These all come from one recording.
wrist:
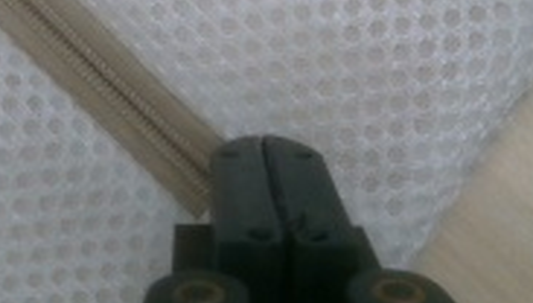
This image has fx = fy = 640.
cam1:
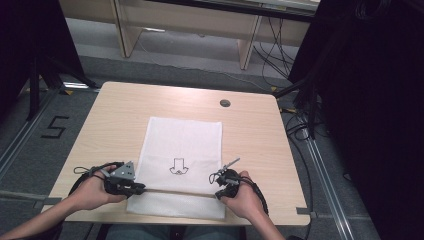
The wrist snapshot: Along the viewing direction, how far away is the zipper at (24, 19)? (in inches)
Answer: 4.3 inches
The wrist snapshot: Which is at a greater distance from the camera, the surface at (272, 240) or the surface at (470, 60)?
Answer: the surface at (470, 60)
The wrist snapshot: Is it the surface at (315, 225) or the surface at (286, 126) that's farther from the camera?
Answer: the surface at (286, 126)
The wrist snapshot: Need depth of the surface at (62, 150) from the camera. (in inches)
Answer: 4.2 inches
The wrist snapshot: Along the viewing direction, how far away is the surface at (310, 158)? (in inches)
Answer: 3.5 inches
